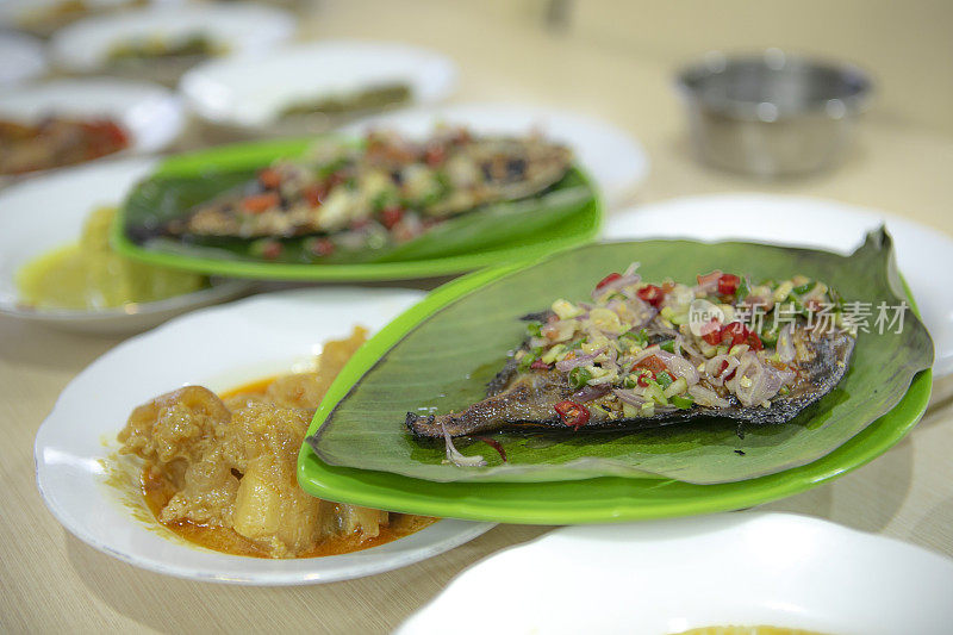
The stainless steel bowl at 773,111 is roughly 118mm across.
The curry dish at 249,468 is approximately 128mm in width.
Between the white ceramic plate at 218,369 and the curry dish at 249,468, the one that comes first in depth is the curry dish.
